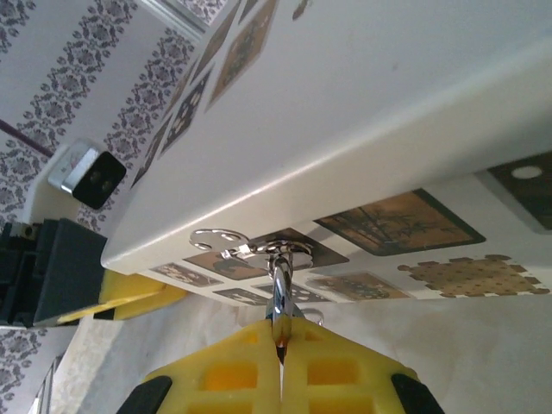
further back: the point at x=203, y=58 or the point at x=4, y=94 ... the point at x=4, y=94
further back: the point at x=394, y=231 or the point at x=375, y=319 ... the point at x=375, y=319
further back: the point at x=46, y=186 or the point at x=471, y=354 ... the point at x=46, y=186
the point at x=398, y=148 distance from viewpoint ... 48 mm
